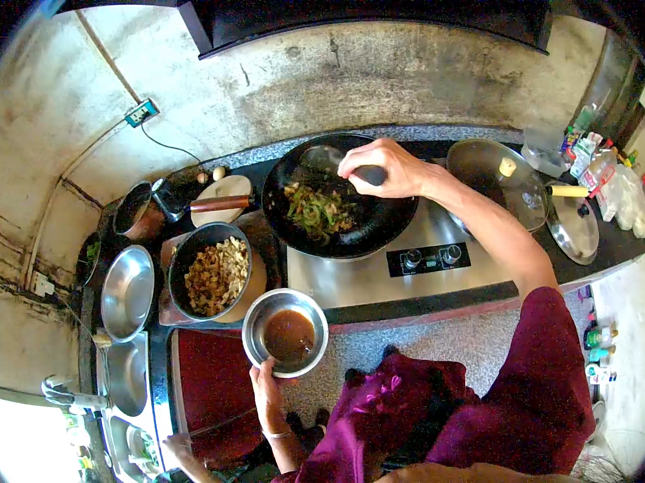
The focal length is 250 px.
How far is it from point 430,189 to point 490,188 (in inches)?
14.44

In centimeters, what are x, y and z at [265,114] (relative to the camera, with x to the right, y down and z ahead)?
(-17.5, -39.4, 67.5)

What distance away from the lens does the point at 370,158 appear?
28.1cm

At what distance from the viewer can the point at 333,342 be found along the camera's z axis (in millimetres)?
1279

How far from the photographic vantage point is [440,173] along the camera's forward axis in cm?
28.6

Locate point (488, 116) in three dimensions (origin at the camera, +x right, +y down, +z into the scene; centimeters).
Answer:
(57.4, -45.1, 63.5)

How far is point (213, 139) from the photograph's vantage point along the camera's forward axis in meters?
0.732

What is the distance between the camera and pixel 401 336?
125.8cm

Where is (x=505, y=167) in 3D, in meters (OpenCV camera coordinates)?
(0.422, -0.181, 0.438)

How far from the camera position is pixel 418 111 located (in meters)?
0.679

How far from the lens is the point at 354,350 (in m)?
1.250

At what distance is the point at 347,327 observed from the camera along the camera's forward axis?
4.290 ft

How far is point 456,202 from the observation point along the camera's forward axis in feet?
0.897
